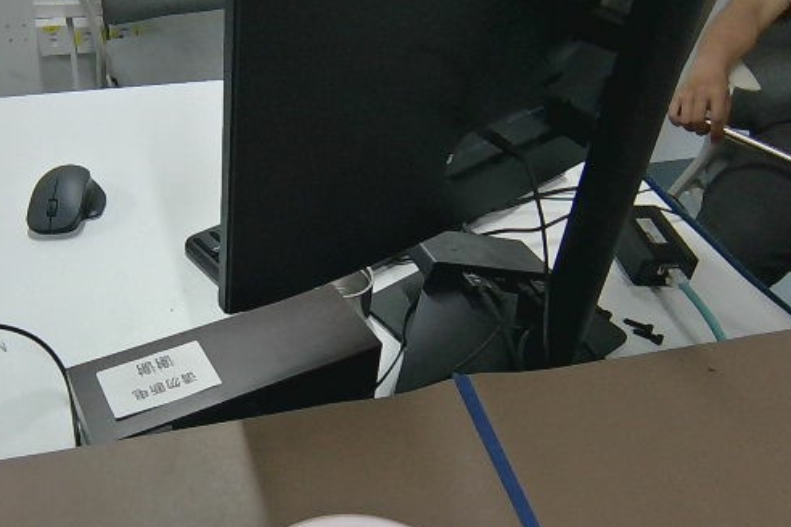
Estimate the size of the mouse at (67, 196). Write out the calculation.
Real span ≈ 8.5 cm
Opposite edges: (27, 221), (94, 181)
Span in the image = √((94 − 27)² + (221 − 181)²) = 78 px
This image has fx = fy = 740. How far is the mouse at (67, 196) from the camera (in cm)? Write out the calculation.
Depth = focal length × real span ÷ span in the image = 740 × 8.5 ÷ 78 = 80.6 cm
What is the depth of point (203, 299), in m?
0.710
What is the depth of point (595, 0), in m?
0.491
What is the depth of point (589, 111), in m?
0.585
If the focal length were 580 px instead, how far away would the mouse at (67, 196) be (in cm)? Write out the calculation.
Depth = focal length × real span ÷ span in the image = 580 × 8.5 ÷ 78 = 63.2 cm
